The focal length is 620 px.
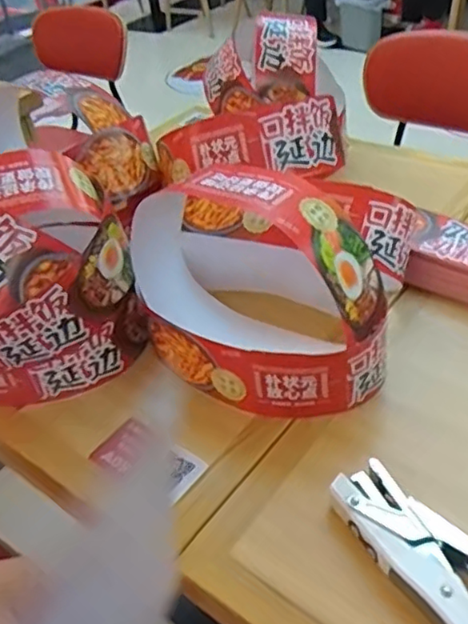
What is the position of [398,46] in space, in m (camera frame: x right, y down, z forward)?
(0.333, -0.541, 1.220)

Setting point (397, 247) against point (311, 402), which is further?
point (397, 247)

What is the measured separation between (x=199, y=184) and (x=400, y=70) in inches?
34.75

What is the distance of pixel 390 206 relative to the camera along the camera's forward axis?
605mm

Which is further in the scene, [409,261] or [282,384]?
[409,261]

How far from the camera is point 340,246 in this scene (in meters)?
0.514

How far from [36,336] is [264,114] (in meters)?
0.318

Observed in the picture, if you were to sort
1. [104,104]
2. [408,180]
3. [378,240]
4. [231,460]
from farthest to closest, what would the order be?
[408,180] → [104,104] → [378,240] → [231,460]

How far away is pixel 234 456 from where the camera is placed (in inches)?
21.02

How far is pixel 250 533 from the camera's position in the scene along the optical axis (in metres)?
0.481

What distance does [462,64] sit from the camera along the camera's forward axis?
1.172 meters

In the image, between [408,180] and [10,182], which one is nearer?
[10,182]

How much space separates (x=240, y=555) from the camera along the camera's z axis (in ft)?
1.538

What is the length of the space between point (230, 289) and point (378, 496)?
0.888 ft

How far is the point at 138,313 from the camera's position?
0.622 m

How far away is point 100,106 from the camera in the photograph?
73.6cm

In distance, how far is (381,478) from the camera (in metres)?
0.474

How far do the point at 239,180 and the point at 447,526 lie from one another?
1.066 ft

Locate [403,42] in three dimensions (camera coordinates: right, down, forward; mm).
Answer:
(343, -546, 1214)

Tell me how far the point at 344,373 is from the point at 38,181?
1.052 ft

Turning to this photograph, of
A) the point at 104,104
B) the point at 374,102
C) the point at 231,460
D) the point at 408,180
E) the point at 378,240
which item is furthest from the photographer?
the point at 374,102

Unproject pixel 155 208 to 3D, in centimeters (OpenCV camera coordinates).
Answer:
(-7.3, -9.7, 57.5)

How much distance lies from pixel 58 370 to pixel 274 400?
20.8 centimetres
